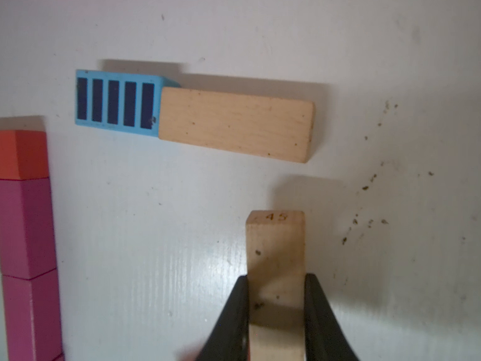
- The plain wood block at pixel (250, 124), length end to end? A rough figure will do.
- Around 8 centimeters
